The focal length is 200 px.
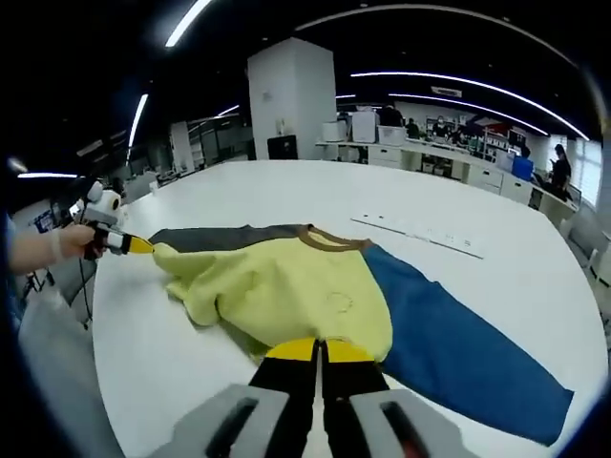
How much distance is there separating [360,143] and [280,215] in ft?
6.578

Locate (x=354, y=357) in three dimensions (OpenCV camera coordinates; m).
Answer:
(0.020, 0.057, 0.088)

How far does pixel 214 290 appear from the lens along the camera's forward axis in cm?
21.2

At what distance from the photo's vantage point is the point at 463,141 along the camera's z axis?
370.4 cm

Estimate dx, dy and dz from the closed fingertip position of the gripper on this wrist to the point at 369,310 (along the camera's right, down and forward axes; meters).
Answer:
(0.048, 0.018, 0.080)

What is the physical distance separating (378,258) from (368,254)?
0.053 ft

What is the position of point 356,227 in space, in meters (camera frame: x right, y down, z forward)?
(0.080, -0.031, 0.389)

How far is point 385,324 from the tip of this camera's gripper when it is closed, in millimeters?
93

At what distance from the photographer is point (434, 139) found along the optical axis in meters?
3.964

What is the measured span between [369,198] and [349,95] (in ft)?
18.182

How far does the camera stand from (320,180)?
68.7 centimetres

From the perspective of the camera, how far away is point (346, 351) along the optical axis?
3.73 inches

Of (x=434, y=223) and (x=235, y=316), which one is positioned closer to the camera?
(x=235, y=316)

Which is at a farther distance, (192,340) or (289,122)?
(289,122)

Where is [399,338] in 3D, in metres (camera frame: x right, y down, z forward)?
(0.086, 0.097, 0.178)

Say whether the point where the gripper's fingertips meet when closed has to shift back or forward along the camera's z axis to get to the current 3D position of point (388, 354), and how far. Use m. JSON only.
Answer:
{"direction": "forward", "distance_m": 0.040}

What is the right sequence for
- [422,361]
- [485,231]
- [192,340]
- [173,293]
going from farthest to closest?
1. [485,231]
2. [173,293]
3. [192,340]
4. [422,361]

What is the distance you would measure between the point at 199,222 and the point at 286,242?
31.3 cm

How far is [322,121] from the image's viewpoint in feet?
8.568

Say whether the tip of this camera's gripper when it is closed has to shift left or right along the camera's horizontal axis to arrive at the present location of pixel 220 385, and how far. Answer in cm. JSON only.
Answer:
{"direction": "left", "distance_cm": 10.7}

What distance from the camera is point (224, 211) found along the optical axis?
529 millimetres

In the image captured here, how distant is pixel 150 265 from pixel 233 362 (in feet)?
1.066

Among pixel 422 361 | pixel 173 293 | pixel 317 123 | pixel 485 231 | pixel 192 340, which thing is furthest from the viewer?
pixel 317 123

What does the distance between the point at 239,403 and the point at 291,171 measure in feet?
2.965

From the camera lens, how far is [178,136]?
12.861 feet

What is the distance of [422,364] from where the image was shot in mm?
152

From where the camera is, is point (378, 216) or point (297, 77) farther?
point (297, 77)
